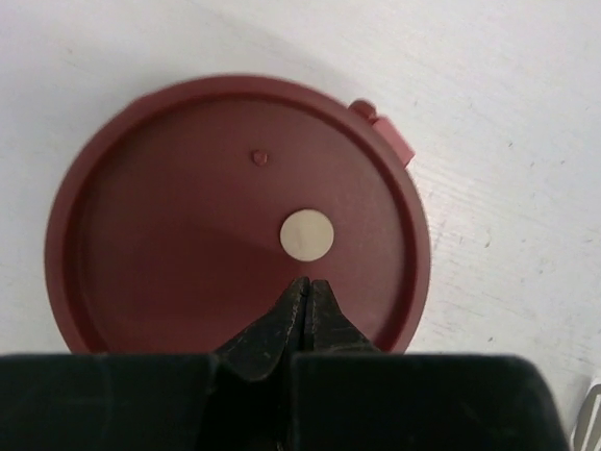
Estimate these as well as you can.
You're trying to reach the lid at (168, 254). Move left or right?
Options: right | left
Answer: left
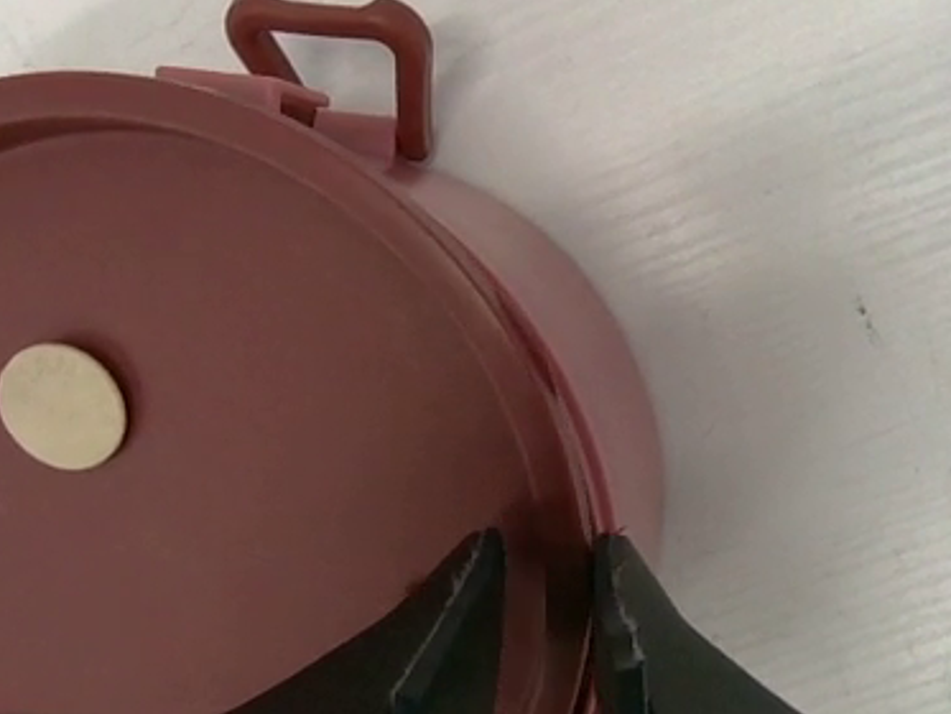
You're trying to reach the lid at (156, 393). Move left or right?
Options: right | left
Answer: left
